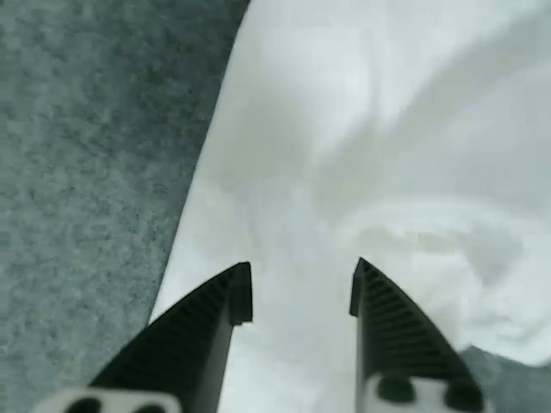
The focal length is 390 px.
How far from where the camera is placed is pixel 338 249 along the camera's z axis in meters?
0.177

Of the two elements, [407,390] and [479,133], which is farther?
[479,133]

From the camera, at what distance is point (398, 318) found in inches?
3.84

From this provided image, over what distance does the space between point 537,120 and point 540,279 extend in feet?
0.238

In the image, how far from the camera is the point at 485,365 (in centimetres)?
19.5

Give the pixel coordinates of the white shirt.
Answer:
(362, 129)

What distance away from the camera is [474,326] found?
18.8 cm

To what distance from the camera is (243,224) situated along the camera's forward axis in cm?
17.5

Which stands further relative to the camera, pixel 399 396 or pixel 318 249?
pixel 318 249

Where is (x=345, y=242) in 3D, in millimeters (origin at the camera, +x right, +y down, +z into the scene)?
(35, 18, 176)

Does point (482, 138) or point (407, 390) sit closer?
point (407, 390)

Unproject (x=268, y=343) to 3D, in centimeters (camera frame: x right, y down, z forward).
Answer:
(0.1, 7.2, 20.0)

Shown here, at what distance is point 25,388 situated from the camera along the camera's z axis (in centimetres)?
22.6

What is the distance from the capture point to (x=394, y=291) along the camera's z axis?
0.110 metres

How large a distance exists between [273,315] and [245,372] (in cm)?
4.0

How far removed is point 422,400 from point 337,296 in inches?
4.57

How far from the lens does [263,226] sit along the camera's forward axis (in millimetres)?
175

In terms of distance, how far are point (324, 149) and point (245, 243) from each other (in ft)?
0.182
